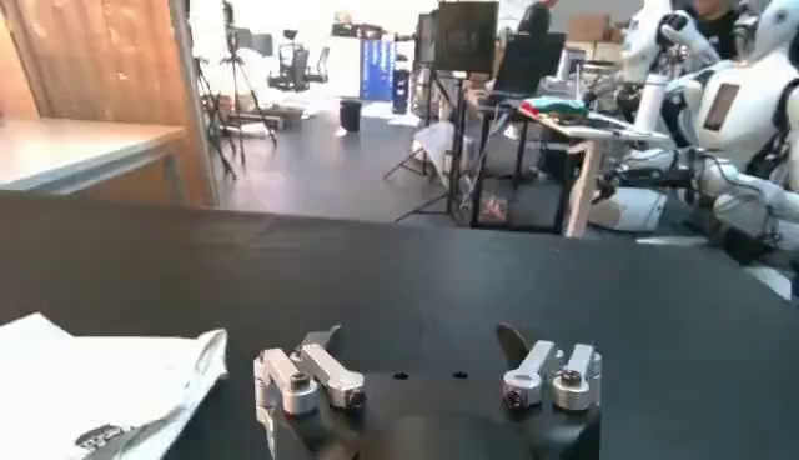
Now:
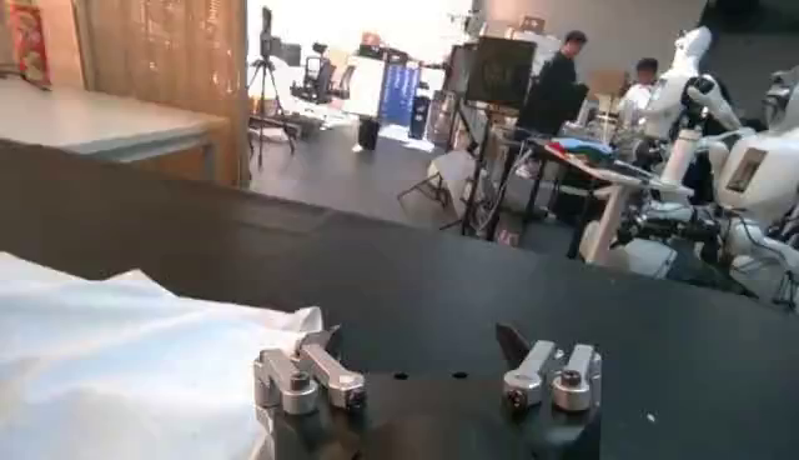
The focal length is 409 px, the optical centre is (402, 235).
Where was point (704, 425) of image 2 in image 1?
[614, 395]
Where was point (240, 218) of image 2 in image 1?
[177, 238]
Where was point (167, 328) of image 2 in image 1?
[75, 370]
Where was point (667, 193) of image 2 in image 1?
[641, 141]
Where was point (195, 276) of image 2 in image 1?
[119, 309]
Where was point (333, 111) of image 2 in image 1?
[314, 97]
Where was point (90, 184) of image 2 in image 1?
[27, 223]
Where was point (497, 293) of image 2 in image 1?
[429, 282]
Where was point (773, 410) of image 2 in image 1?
[689, 368]
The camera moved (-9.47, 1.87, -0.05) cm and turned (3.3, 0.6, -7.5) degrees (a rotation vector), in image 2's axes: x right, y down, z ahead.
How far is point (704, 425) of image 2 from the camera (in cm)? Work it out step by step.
Same point in image 1: (614, 395)
Lens distortion: small
Without the rotation = (614, 395) rotated by (-3.3, -0.6, 7.5) degrees = (589, 449)
Parallax in x = 589 - 704 = -115 px
Pixels from centre = 589 - 402 = 187 px
Depth = (focal length · move right - pixels from centre · move ahead) / parallax = (409 · (-9.47) - 187 · (-0.05)) / (-115) = (-3873.23 - (-9.35)) / (-115) = -3863.88 / (-115) = 33.6 cm
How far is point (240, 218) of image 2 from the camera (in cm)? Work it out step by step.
Same point in image 1: (177, 238)
Lens distortion: small
Without the rotation = (177, 238) rotated by (-3.3, -0.6, 7.5) degrees = (171, 232)
Parallax in x = 171 - 240 = -69 px
Pixels from centre = 171 - 402 = -231 px
Depth = (focal length · move right - pixels from centre · move ahead) / parallax = (409 · (-9.47) - (-231) · (-0.05)) / (-69) = (-3873.23 - 11.55) / (-69) = -3884.78 / (-69) = 56.3 cm
